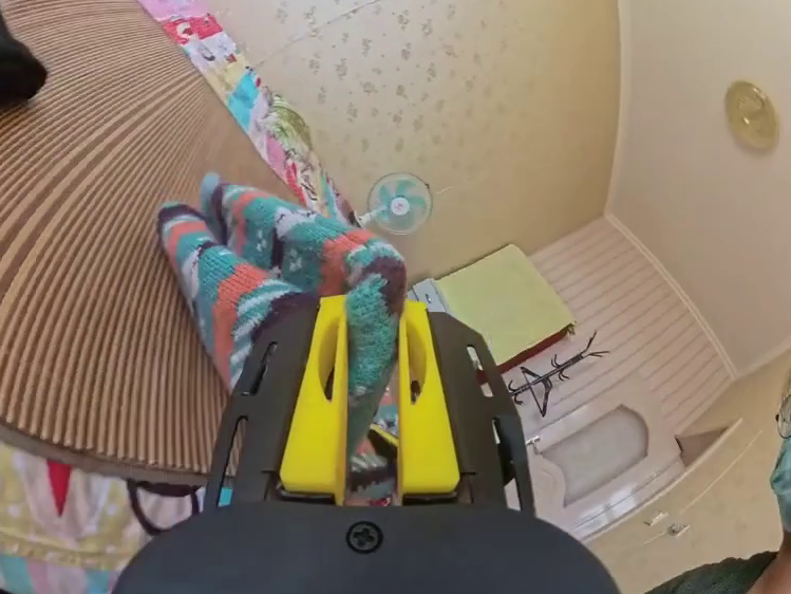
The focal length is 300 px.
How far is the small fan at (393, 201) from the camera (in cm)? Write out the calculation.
Actual span ≈ 43.1 cm
Opposite edges: (369, 195), (430, 211)
Span in the image = √((430 - 369)² + (211 - 195)²) = 63 px
Depth = focal length × actual span / span in the image = 300 × 43.1 / 63 = 205.2 cm
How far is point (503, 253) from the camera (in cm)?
307.6
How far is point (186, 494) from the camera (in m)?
0.216
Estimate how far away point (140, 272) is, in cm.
29.3
